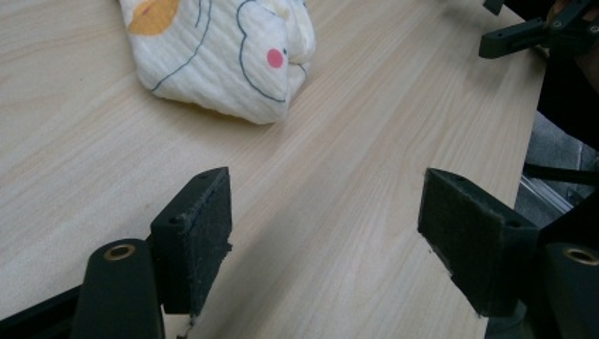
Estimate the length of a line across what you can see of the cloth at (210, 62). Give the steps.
True span ≈ 9.5 cm
Opposite edges: (136, 62), (310, 62)
Span in the image = 310 - 136 = 174 px
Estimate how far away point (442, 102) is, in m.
0.24
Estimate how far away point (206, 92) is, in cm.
14.4
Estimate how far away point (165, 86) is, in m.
0.15
